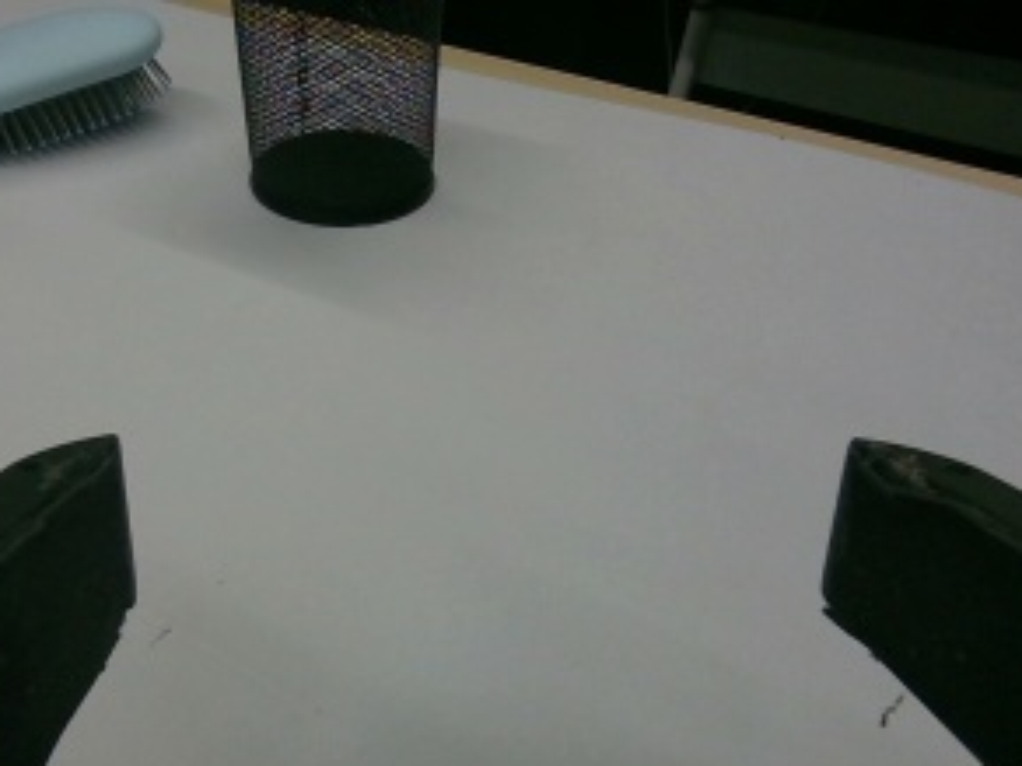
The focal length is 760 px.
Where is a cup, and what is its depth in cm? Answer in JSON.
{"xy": [341, 57], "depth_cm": 27.1}
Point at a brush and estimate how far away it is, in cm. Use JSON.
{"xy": [26, 89], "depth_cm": 33.2}
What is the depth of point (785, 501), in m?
0.215
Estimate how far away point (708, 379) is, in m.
0.253
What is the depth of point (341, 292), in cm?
28.1
